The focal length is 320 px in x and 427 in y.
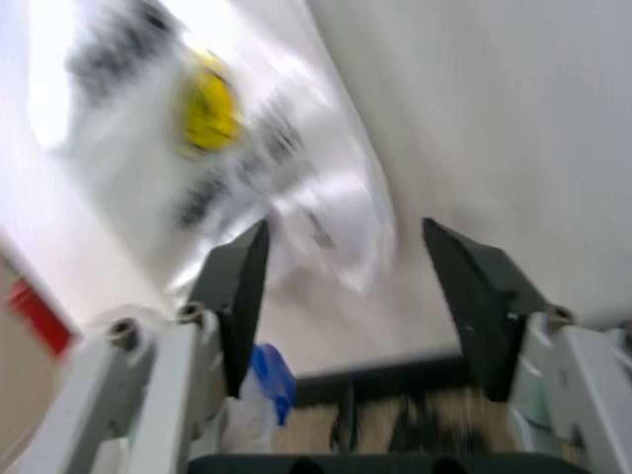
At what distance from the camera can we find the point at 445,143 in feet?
0.91

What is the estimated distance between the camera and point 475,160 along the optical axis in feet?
0.90

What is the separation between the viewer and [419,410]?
1.360ft

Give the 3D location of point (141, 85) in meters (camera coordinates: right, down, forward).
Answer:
(-0.184, -0.124, 0.340)

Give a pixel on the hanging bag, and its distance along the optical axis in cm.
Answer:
(197, 129), 35.7 cm

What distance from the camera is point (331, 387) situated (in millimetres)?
482

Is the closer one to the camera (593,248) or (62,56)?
(593,248)

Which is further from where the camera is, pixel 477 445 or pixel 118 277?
pixel 118 277

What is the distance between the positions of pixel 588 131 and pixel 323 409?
0.42 metres

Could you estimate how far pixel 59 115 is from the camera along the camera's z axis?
0.35m

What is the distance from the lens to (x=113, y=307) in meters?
0.71

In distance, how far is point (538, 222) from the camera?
275 mm

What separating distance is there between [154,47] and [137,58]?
0.066 feet

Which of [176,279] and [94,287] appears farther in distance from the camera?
[94,287]

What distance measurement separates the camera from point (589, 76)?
0.22 meters

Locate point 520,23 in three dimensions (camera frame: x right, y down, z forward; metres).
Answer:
(0.148, -0.116, 0.226)

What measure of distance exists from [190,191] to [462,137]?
29.3 centimetres

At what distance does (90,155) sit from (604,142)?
481 millimetres
